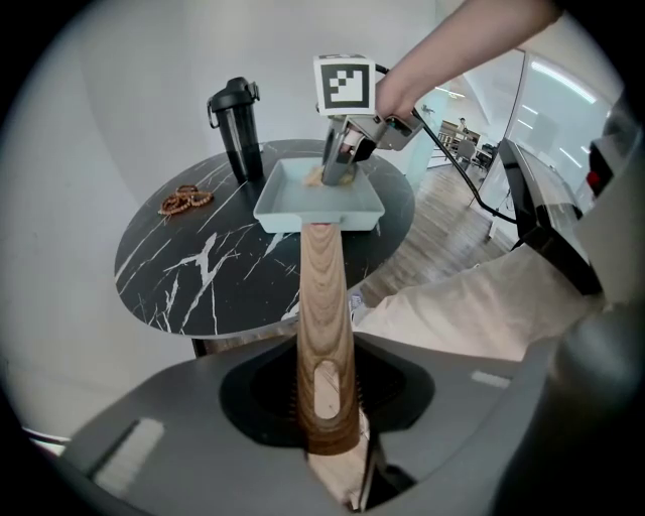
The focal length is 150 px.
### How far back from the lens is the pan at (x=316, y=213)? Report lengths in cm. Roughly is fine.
17 centimeters.

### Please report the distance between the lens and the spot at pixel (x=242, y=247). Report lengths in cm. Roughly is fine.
Roughly 19 centimeters.

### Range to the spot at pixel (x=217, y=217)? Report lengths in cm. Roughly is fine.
23 centimeters from the camera.

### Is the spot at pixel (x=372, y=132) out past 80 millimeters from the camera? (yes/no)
yes

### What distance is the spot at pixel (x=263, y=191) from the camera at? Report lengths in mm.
Depth: 202 millimeters.

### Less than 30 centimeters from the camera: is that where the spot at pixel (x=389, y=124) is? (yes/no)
yes

